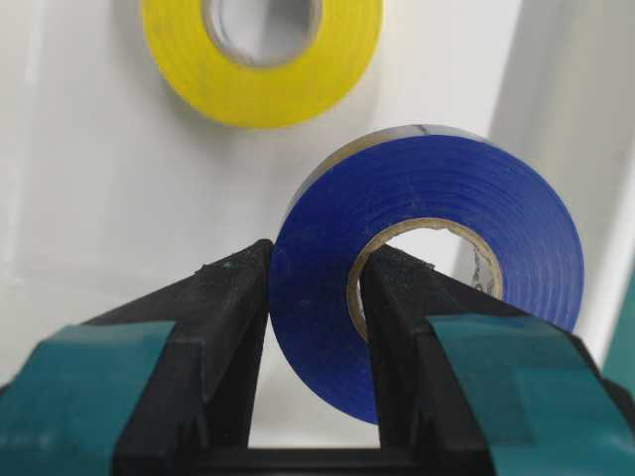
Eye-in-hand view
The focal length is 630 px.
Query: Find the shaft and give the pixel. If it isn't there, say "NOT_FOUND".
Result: NOT_FOUND
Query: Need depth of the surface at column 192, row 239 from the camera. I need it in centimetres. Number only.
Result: 22.7
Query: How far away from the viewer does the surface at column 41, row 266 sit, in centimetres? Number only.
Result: 22.8
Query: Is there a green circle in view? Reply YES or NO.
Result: NO.
